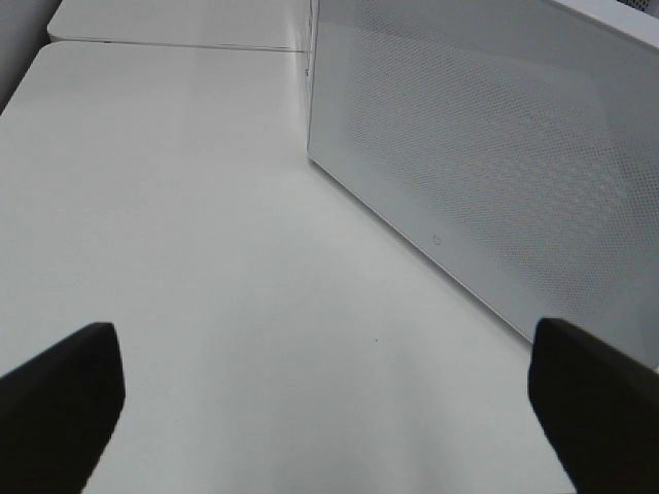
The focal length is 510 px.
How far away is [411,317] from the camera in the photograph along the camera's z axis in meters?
0.432

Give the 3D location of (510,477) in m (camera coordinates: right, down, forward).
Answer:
(0.126, 0.174, 0.353)

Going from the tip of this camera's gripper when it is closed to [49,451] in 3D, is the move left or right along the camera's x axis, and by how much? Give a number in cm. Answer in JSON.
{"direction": "left", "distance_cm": 4.9}

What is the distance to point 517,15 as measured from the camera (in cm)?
29.3

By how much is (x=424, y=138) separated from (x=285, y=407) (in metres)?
0.229

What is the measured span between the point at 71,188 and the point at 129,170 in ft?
0.185

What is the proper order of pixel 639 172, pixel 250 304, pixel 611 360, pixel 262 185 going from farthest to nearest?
pixel 262 185 → pixel 250 304 → pixel 639 172 → pixel 611 360

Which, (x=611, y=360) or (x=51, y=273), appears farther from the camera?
(x=51, y=273)

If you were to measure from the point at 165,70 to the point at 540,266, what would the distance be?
19.92 inches

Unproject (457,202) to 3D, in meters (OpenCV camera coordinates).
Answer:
(0.102, -0.017, 0.398)

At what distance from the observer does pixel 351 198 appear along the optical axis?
520mm

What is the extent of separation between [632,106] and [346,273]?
0.261 metres

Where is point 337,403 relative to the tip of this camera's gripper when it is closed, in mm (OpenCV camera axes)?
(7, 102, 259)

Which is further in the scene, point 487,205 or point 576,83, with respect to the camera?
point 487,205

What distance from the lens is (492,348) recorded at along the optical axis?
0.417 m

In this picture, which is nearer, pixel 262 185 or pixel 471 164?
pixel 471 164

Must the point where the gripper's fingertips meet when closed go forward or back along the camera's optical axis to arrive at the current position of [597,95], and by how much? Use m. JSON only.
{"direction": "forward", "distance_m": 0.157}

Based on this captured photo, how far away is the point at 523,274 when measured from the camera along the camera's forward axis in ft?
1.241

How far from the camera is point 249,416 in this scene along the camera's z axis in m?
0.369

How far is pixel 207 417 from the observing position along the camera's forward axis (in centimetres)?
36.7

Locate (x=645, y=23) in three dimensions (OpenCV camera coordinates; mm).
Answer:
(161, -102, 259)

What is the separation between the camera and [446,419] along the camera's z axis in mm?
377

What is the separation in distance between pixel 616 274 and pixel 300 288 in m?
0.240

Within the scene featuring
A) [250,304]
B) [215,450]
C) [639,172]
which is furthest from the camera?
[250,304]

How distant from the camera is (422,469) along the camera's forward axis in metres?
0.352

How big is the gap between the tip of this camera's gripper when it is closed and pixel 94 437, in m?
0.052

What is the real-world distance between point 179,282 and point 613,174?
33.5cm
